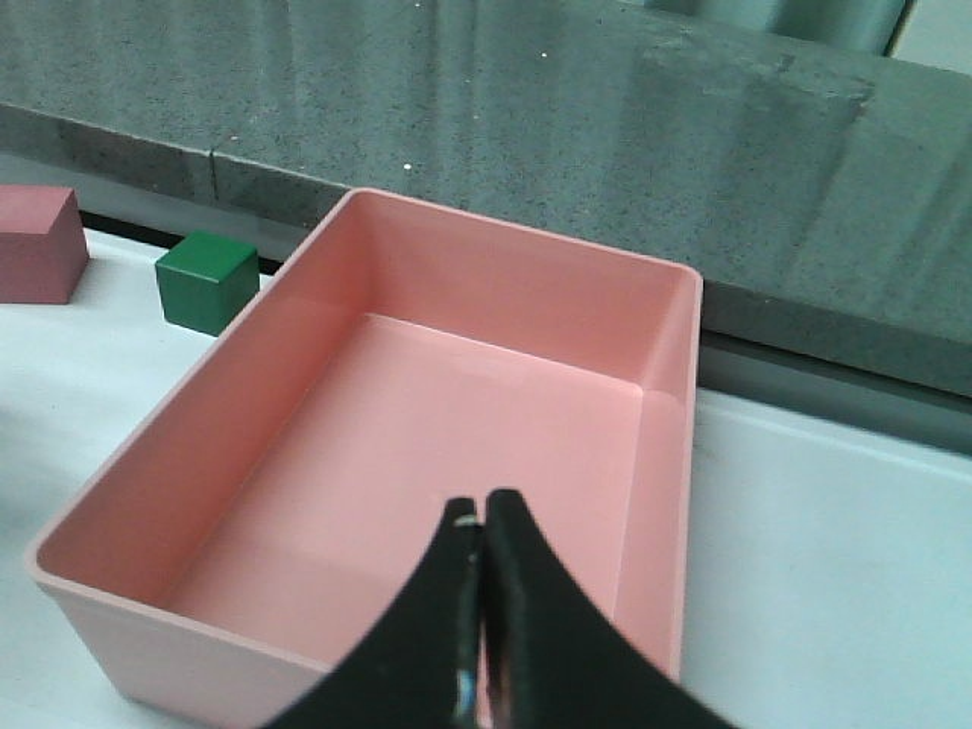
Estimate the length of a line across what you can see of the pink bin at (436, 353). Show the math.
Physical size ≈ 25.2 cm
Opposite edges: (119, 448), (686, 480)
Apparent size = √((686 - 119)² + (480 - 448)²) = 568 px
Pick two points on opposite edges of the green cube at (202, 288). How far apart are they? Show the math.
Physical size ≈ 6.9 cm
Opposite edges: (191, 328), (218, 235)
Apparent size = √((218 - 191)² + (328 - 235)²) = 97 px
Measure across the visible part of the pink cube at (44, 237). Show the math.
Physical size ≈ 8.1 cm
Opposite edges: (44, 187), (44, 302)
Apparent size = 302 - 187 = 115 px
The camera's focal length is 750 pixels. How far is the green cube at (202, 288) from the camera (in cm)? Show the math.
Depth = focal length × physical size / apparent size = 750 × 6.9 / 97 = 53.4 cm
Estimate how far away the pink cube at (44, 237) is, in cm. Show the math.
Depth = focal length × physical size / apparent size = 750 × 8.1 / 115 = 52.8 cm
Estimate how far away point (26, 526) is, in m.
0.399
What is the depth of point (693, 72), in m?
0.815
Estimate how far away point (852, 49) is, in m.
0.965
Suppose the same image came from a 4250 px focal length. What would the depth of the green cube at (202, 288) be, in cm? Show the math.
Depth = focal length × physical size / apparent size = 4250 × 6.9 / 97 = 302.3 cm
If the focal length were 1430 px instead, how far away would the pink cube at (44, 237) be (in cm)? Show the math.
Depth = focal length × physical size / apparent size = 1430 × 8.1 / 115 = 100.7 cm
